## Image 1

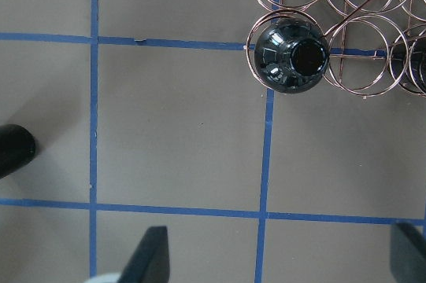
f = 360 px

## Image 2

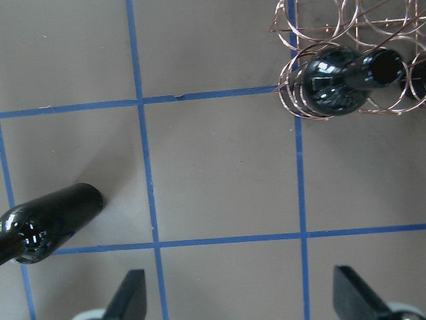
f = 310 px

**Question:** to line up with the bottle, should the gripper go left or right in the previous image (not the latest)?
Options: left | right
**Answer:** right

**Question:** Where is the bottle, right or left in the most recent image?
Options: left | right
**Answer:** left

